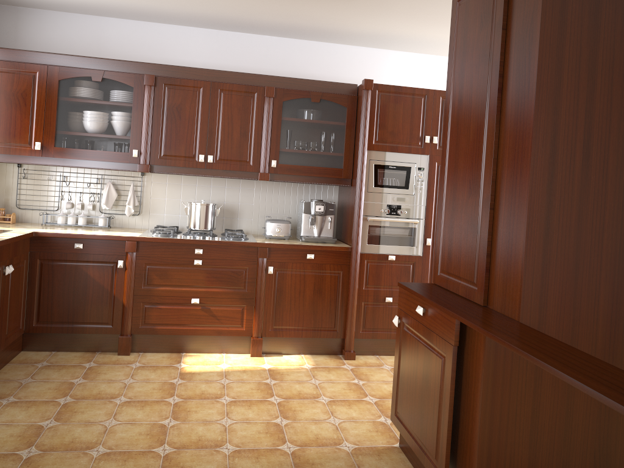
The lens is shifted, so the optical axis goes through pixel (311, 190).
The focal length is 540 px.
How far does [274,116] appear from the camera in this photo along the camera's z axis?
13.0 feet

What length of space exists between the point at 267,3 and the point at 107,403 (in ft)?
8.64

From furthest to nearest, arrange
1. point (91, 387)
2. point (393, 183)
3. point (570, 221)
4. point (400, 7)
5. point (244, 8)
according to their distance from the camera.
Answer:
point (393, 183), point (244, 8), point (400, 7), point (91, 387), point (570, 221)

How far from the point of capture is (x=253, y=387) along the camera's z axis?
10.6 feet

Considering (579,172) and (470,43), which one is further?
(470,43)

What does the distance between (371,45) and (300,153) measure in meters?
1.20

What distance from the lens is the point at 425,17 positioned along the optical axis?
12.1ft

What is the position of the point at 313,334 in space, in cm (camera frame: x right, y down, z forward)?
(1, 105, 393)

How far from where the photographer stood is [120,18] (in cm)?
421

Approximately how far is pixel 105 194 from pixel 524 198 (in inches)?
127

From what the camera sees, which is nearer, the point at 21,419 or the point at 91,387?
the point at 21,419

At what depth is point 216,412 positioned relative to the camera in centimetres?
285

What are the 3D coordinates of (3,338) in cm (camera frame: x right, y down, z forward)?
(-185, 89, 323)

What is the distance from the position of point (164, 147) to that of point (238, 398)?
5.91 feet

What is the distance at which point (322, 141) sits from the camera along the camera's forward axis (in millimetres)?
4041

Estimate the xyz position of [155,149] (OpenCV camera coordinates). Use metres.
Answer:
(-1.11, -0.29, 3.83)

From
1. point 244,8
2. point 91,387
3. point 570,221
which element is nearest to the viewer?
point 570,221

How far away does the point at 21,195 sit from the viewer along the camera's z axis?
162 inches

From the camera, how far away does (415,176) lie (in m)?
4.06

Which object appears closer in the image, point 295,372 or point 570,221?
point 570,221

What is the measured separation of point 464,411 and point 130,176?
3.14 metres

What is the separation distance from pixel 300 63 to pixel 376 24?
2.65 feet

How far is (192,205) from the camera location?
3.98 meters
